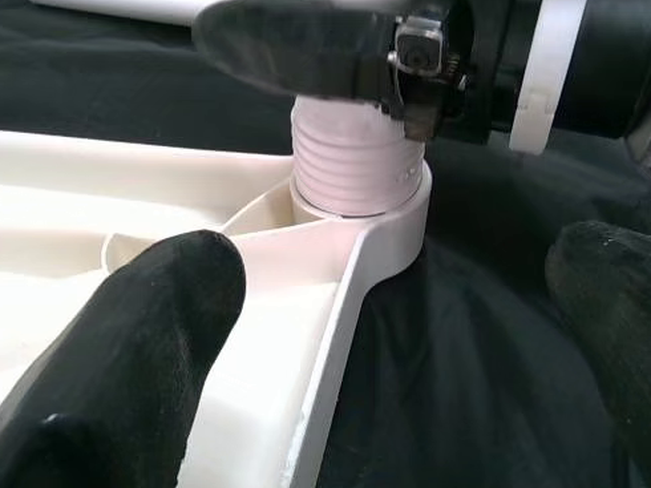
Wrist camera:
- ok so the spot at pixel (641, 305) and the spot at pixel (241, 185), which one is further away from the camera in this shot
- That's the spot at pixel (241, 185).
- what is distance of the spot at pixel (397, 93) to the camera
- Maybe 131 millimeters.
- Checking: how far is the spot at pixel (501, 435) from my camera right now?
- Around 154 millimeters.
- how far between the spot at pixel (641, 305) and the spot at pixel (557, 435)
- ~98 millimeters
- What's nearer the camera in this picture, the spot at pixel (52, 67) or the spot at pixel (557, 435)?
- Pretty sure it's the spot at pixel (557, 435).
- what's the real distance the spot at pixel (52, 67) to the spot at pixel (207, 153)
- Estimated: 172 millimeters.
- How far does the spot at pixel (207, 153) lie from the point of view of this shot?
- I'd say 213 millimeters.
